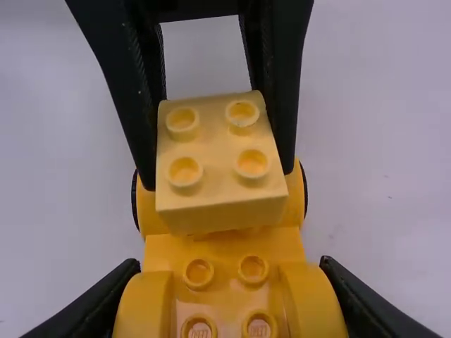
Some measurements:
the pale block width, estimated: 3.2 cm
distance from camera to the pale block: 7.4 cm
